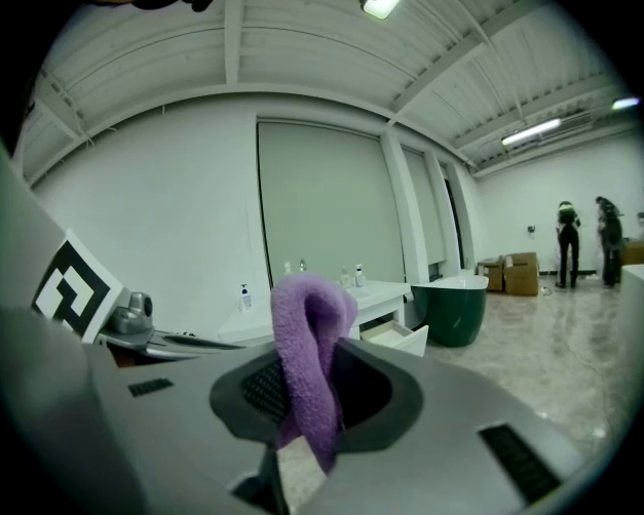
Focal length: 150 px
> At what distance from the camera does the spot at (378, 321) appear? Write numbers in words.
One hundred one centimetres.
> Identify whichever of the dark green bathtub at (450, 308) and the white drawer at (396, 337) lies farther from the camera.
The dark green bathtub.
> Does the camera see the spot at (206, 268) from a shorter distance than the spot at (279, 309)? (Y/N)
N.
> In this picture, how far from the camera is the spot at (450, 341)? Write numbers in words.
One hundred nine centimetres.
